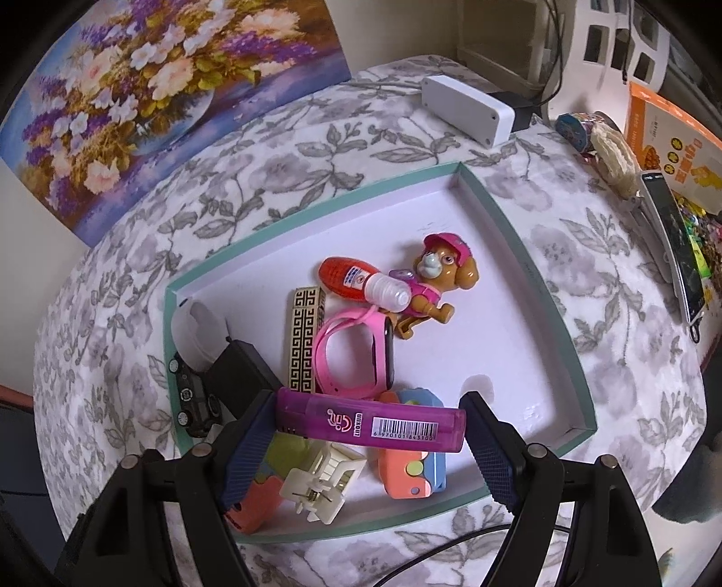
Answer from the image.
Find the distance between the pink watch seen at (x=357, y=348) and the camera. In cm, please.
19.6 centimeters

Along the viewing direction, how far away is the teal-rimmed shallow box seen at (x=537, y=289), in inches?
6.5 inches

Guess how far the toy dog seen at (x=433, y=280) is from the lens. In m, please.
0.169 meters

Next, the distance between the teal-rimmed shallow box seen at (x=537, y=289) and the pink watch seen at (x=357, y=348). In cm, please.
13.5 centimeters

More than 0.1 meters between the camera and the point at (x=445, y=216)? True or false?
true

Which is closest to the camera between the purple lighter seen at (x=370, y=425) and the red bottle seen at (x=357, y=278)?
the purple lighter

